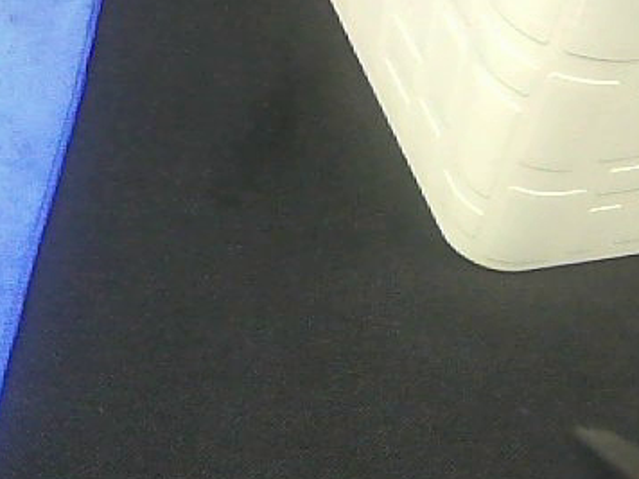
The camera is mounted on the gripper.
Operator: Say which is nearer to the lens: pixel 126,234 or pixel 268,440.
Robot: Pixel 268,440.
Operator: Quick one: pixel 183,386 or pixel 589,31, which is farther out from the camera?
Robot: Pixel 183,386.
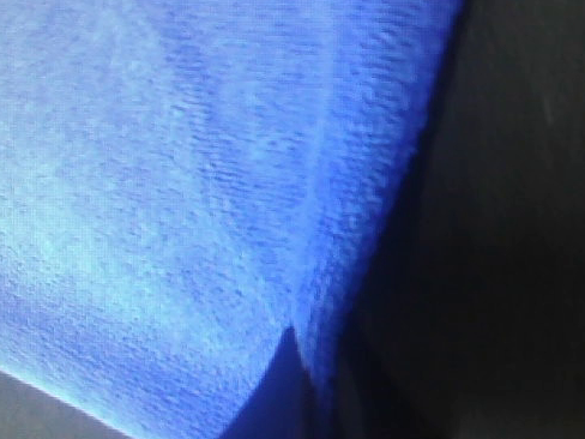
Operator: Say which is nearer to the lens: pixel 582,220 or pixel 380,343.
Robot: Pixel 582,220.
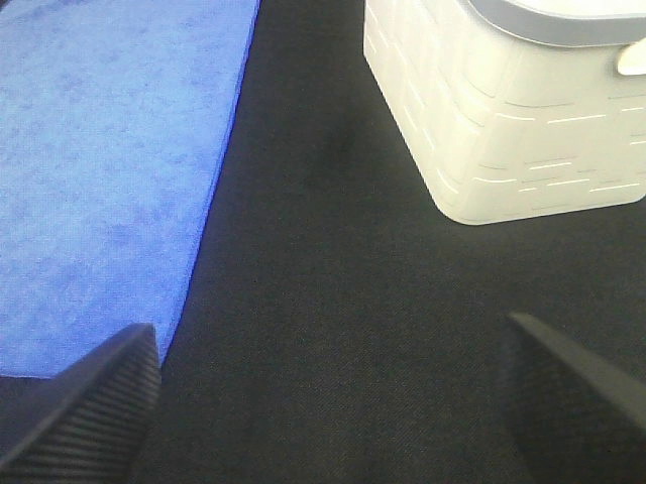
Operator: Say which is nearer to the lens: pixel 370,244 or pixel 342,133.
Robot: Pixel 370,244.
